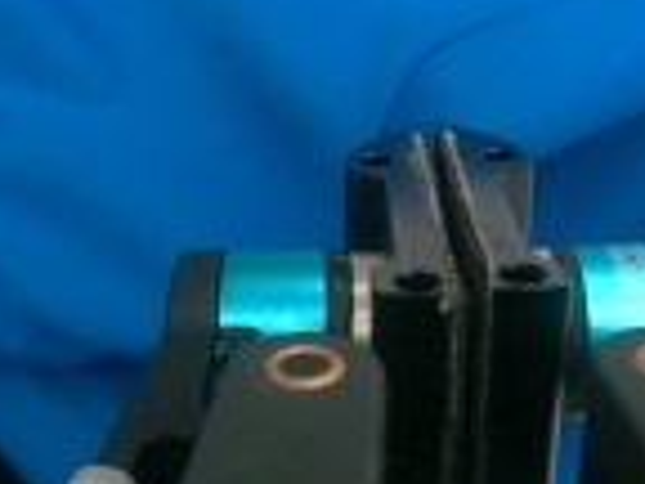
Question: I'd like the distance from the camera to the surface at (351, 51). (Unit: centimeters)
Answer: 18.0 cm

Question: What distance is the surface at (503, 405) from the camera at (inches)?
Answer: 3.5 in

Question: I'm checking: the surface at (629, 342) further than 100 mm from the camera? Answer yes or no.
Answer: no

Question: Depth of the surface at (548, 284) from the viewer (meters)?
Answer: 0.085 m

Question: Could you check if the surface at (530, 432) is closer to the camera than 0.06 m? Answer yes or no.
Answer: no

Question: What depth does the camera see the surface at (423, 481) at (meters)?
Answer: 0.089 m

